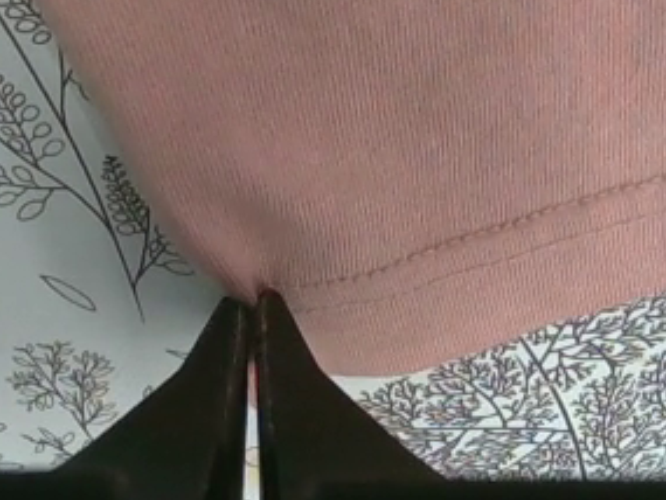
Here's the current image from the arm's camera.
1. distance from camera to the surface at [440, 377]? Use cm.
~17.2cm.
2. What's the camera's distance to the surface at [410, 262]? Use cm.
~14.6cm.
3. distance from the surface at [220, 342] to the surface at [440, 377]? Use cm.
~6.4cm.
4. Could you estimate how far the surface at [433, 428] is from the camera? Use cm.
~18.2cm.
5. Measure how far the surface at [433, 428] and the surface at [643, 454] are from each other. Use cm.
~4.9cm.
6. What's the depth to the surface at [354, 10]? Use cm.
~11.8cm.
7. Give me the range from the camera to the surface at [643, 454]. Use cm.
~19.9cm.
